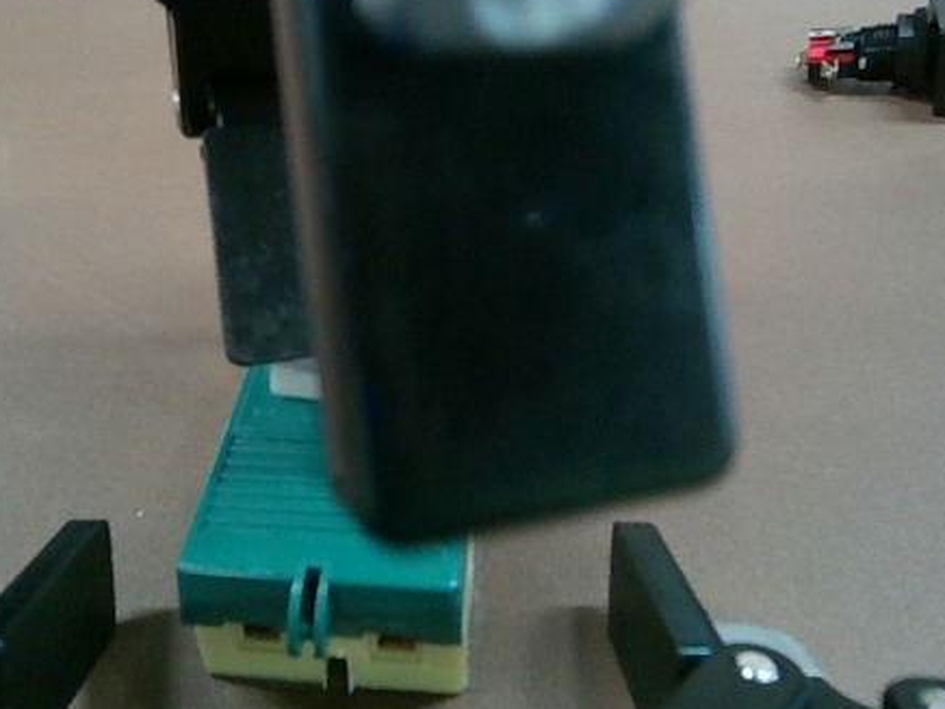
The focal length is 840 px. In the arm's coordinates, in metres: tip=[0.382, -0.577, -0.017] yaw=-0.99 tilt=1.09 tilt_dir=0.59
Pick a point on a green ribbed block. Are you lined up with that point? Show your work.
Green ribbed block: at (298, 484)
Spot straight below the gripper: (359, 572)
Error right in the image ≈ -0.007 m
Error up in the image ≈ -0.009 m (as if seen from straight overhead; perspective puts the point's pixel above the landing spot)
Image right, in the arm's axes = (cos(yaw), sin(yaw)) = (cos(-0.99), sin(-0.99)) = (0.549, -0.836)
Image up, in the arm's axes = (-sin(yaw), cos(yaw)) = (0.836, 0.549)
Move = error right × image right + error up × image up = -0.007 × (0.549, -0.836) + (-0.009) × (0.836, 0.549) = (-0.011, 0.001) m
Goal = tip + move = (0.382, -0.577) + (-0.011, 0.001) = (0.371, -0.576) m
Length of the move = √((-0.011)² + 0.001²) = 0.011 m
Lined up (within 0.02 m)? 0.011 < 0.02, so yes
